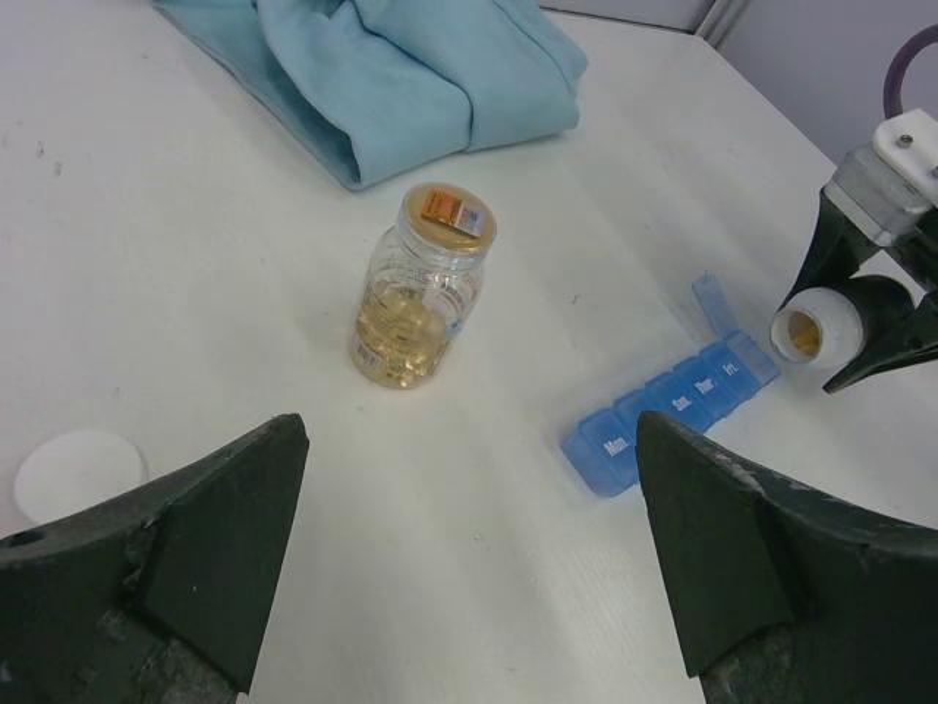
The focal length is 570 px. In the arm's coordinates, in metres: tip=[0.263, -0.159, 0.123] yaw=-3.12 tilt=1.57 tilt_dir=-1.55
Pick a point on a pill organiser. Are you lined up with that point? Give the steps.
Pill organiser: pixel (730, 370)
Going straight down, the gripper lands at: (381, 567)
Error right in the image ~ 0.196 m
Error up in the image ~ 0.131 m
Image right, in the arm's axes = (cos(yaw), sin(yaw)) = (cos(-3.12), sin(-3.12)) = (-1.000, -0.022)
Image up, in the arm's axes = (-sin(yaw), cos(yaw)) = (0.022, -1.000)
Move = error right * image right + error up * image up = 0.196 * (-1.000, -0.022) + 0.131 * (0.022, -1.000) = (-0.193, -0.135) m
New position = tip + move = (0.263, -0.159) + (-0.193, -0.135) = (0.070, -0.294) m
Length of the move = sqrt((-0.193)**2 + (-0.135)**2) = 0.236 m
Lined up (within 0.02 m)? 0.236 >= 0.02, so no
